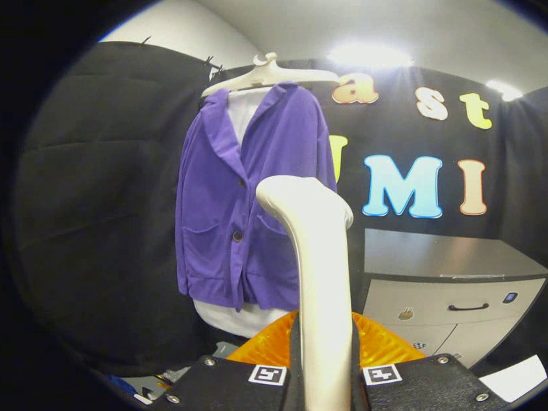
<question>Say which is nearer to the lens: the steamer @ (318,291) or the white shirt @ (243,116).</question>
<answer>The steamer is in front.</answer>
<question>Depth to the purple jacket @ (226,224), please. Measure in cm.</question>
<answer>About 47 centimetres.</answer>
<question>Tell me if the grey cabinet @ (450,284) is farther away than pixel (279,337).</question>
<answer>yes</answer>
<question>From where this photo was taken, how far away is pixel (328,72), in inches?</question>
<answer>I'd estimate 17 inches.</answer>
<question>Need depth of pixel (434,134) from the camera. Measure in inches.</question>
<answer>29 inches or so.</answer>
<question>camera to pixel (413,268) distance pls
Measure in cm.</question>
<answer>It's about 35 centimetres away.</answer>
